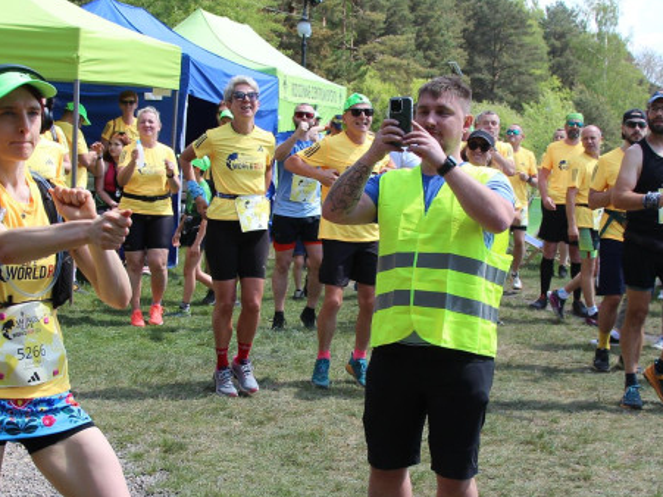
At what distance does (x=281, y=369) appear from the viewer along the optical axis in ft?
27.6

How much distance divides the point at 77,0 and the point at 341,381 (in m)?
30.9

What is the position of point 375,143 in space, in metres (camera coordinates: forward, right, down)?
(3.79, 0.15, -0.36)

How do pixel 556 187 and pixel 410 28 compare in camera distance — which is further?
pixel 410 28

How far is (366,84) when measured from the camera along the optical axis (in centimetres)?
5488

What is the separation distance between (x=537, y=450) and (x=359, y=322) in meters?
1.84

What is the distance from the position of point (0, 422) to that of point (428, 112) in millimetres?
1877

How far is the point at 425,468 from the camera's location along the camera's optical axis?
6098mm

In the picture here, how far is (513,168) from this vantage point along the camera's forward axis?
40.0 feet

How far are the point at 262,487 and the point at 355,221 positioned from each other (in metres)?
1.87

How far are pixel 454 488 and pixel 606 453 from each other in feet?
9.08

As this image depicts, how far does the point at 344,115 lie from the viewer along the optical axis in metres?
8.16

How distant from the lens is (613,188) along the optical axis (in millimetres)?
7503

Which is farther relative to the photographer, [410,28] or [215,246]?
[410,28]

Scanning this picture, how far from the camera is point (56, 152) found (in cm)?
847

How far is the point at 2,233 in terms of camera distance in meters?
2.83

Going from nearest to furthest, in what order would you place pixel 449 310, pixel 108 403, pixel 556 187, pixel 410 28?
pixel 449 310
pixel 108 403
pixel 556 187
pixel 410 28

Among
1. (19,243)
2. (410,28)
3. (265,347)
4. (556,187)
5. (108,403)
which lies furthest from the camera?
(410,28)

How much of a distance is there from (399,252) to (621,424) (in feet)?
12.5

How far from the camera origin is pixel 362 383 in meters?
7.89

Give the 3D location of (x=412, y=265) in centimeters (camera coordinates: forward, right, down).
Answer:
(393, 29, 6)

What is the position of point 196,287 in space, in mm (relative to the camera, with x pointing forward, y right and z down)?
(12608, -1552, 450)
